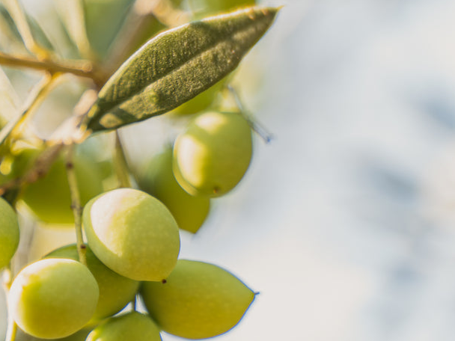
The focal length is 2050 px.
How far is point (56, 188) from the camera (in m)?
0.444
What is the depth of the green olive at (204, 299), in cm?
41.5
